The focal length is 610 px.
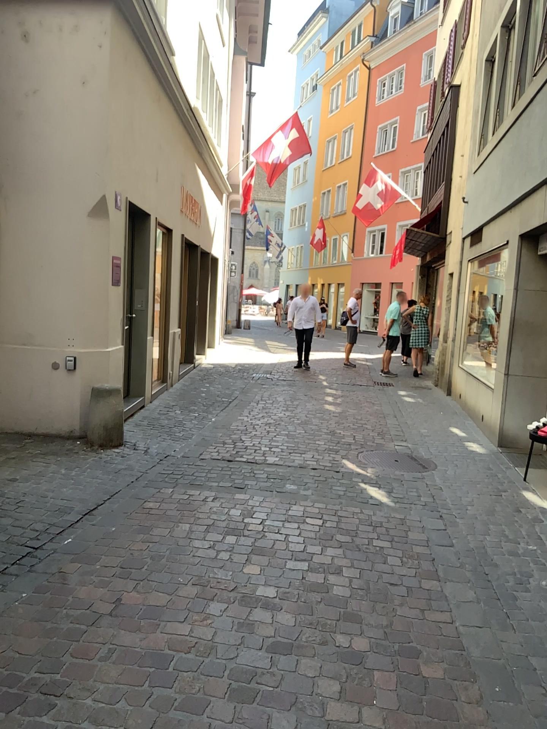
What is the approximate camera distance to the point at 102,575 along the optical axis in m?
3.01

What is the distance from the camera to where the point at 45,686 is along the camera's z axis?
7.05 feet

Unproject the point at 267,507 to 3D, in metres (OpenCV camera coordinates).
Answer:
(-0.05, 0.99, 4.18)

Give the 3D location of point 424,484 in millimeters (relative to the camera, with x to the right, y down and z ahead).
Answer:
(1202, 977, 4902)

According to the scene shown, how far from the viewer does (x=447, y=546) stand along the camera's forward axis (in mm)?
3703

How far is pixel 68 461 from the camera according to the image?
16.0 ft

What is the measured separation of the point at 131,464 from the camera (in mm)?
4965

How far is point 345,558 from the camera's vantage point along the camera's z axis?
11.2 feet

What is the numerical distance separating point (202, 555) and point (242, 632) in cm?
80

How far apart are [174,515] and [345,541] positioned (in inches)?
43.0

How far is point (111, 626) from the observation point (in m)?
2.55

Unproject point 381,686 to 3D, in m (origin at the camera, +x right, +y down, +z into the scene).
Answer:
(0.40, 1.22, 2.29)

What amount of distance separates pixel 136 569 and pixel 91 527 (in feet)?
2.15

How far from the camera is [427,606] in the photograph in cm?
294

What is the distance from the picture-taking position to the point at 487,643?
8.73ft
